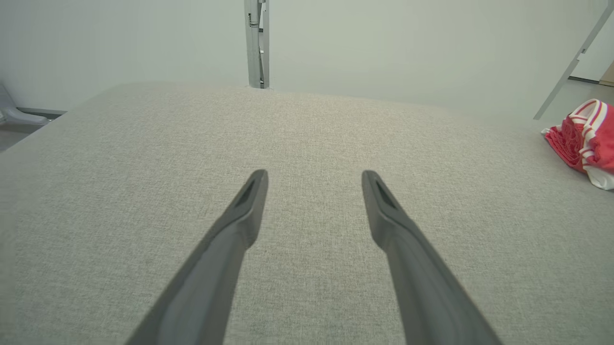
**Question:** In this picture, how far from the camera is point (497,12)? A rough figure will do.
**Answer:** I'd say 59cm.

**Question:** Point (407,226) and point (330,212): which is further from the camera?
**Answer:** It's point (330,212).

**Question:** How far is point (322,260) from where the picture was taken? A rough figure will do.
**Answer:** Close to 19cm.

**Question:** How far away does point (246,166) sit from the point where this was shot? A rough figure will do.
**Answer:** About 26cm from the camera.

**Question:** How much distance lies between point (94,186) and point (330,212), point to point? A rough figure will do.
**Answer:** 24cm or so.

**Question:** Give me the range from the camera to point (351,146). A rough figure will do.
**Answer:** It's 30cm away.

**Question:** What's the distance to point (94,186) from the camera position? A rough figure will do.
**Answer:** Estimated at 23cm.

